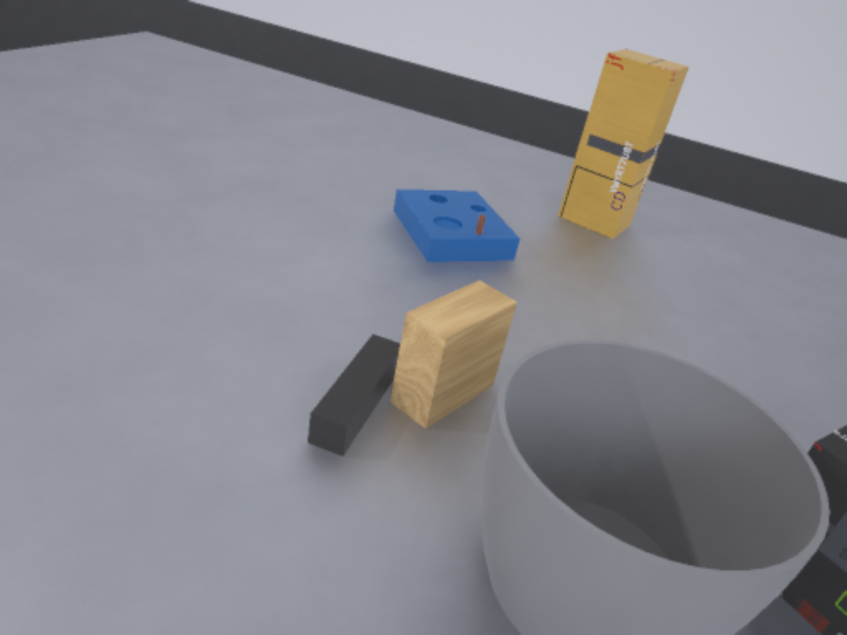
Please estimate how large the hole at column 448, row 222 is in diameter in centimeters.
About 2.4 cm.
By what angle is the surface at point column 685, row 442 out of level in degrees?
About 83°.
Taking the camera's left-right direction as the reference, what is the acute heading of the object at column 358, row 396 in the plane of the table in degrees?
About 71°.
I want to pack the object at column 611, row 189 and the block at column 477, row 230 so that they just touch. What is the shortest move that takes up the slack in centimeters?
About 8.6 cm.
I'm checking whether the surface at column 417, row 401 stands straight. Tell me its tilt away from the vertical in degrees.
About 0°.
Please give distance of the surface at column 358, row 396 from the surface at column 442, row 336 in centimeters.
About 5.4 cm.
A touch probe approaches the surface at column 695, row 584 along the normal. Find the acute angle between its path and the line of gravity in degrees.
About 89°.
